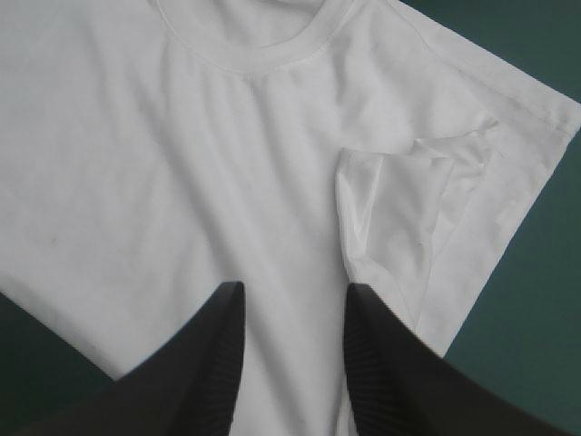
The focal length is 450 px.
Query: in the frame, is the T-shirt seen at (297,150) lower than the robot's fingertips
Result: No.
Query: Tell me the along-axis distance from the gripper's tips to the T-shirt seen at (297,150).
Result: 21.1 centimetres more.
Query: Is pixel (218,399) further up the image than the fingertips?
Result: No.
